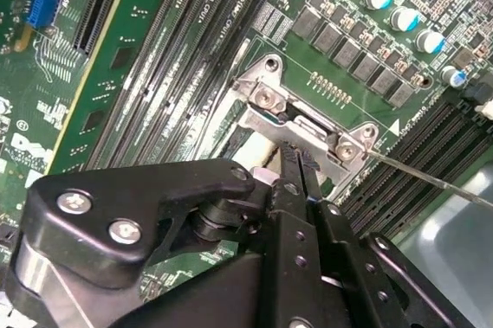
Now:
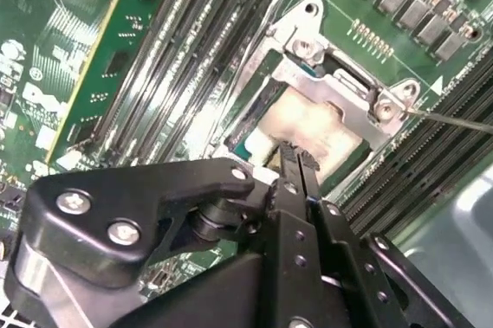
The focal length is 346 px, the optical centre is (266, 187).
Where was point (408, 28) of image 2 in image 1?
[361, 80]
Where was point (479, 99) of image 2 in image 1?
[434, 139]
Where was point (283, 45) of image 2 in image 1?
[248, 96]
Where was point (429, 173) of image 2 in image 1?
[393, 205]
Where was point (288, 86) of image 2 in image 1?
[253, 132]
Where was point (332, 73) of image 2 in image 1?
[293, 120]
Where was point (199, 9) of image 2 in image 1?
[168, 67]
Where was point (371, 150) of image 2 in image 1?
[335, 186]
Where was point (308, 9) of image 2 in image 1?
[269, 64]
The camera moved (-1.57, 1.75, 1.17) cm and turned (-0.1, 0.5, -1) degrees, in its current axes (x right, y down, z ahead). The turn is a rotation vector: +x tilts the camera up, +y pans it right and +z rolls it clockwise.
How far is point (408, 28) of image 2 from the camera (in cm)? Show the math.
Same point in image 1: (361, 80)
Lens distortion: small
Corrected for the turn = (361, 80) rotated by (0.1, -0.5, 1) degrees = (360, 81)
Parallax in y = 81 − 28 = 53 px
Pixels from centre = 81 − 187 = -106 px
Depth = (focal length × move down − pixels from centre × move ahead) ÷ parallax = (346 × 1.75 − (-106) × 1.17) ÷ 53 = (605.5 − (-124.02)) ÷ 53 = 729.52 ÷ 53 = 13.8 cm
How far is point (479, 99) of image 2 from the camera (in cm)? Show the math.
Same point in image 1: (434, 139)
Lens distortion: small
Corrected for the turn = (434, 139) rotated by (0.1, -0.5, 1) degrees = (431, 141)
Parallax in x = 431 − 479 = -48 px
Pixels from centre = 431 − 266 = 165 px
Depth = (focal length × move right − pixels from centre × move ahead) ÷ parallax = (346 × (-1.57) − 165 × 1.17) ÷ (-48) = (-543.22 − 193.05) ÷ (-48) = -736.27 ÷ (-48) = 15.3 cm
